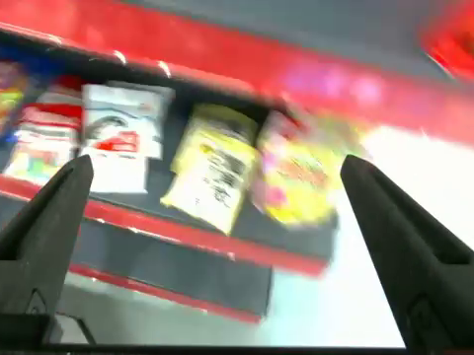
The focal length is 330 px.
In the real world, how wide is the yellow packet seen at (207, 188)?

approx. 126 millimetres

